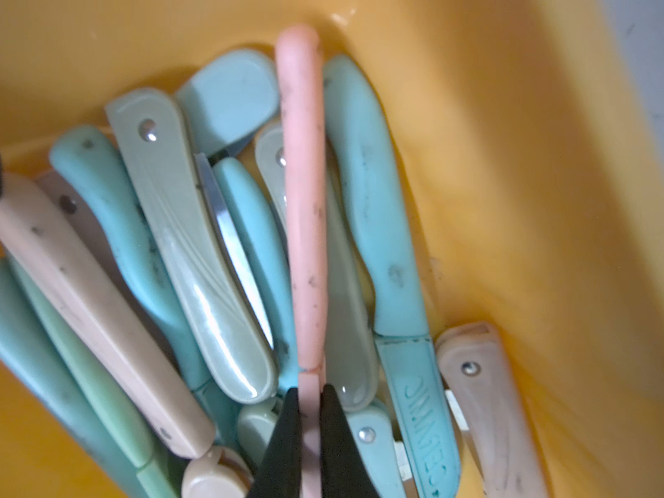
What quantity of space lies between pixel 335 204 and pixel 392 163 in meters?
0.021

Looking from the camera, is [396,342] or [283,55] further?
[396,342]

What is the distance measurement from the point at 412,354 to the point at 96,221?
11.1cm

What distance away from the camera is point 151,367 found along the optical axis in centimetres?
8.0

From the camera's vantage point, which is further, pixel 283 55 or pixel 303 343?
pixel 303 343

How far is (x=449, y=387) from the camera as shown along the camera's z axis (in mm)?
104

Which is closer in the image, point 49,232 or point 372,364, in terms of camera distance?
point 49,232

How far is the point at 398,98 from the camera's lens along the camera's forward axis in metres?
0.081

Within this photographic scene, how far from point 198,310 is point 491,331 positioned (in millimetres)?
96

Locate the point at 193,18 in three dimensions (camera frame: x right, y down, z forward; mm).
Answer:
(-38, -59, 72)

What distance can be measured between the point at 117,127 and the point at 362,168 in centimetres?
7.1

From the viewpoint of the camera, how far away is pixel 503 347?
100 millimetres

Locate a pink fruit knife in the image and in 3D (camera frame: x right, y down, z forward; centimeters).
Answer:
(302, 194), at (-0.8, -1.3, 7.2)

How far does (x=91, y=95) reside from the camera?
0.074 m

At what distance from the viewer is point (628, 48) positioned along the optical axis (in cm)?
9.0

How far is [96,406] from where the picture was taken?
3.28 inches

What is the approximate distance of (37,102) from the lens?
0.229ft

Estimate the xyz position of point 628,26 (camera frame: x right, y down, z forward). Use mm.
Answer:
(86, -61, 89)

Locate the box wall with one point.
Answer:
(515, 172)
